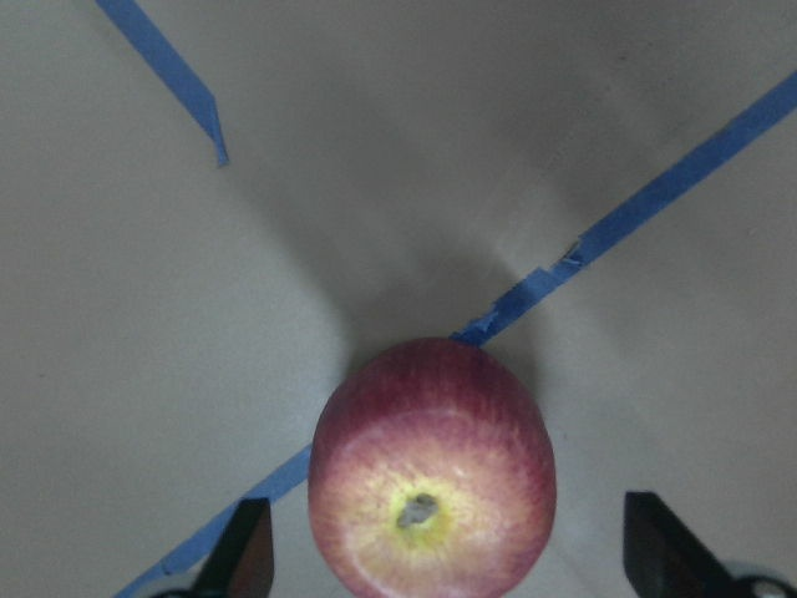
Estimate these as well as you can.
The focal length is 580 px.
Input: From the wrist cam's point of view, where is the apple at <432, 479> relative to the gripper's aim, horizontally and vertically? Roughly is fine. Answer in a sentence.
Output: For the TCP to aim directly at the apple at <432, 479>, the required in-plane correction is 0cm to the left and 1cm up.
